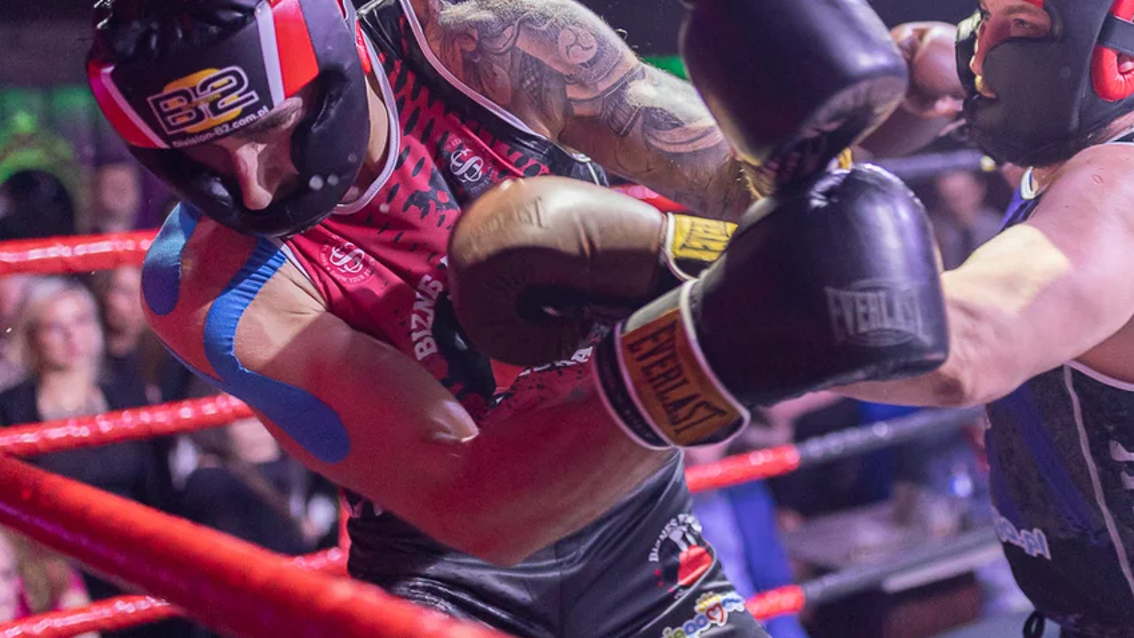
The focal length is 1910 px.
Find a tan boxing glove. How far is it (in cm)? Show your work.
Pixel: (566, 263)
Edge pixels: (451, 288), (730, 228)
Size in the image = sqrt((730 - 451)**2 + (288 - 228)**2) = 285 px
Actual size ~ 22.6 cm
Depth = focal length * actual size / size in the image = 1910 * 22.6 / 285 = 151.5 cm
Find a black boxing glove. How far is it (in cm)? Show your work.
Pixel: (785, 314)
Edge pixels: (609, 409), (931, 232)
Size in the image = sqrt((931 - 609)**2 + (409 - 232)**2) = 367 px
Actual size ~ 27.1 cm
Depth = focal length * actual size / size in the image = 1910 * 27.1 / 367 = 141.0 cm
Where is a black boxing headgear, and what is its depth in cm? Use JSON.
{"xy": [238, 66], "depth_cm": 161.3}
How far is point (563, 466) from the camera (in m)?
1.49
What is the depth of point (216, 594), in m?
1.28
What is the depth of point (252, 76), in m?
1.62
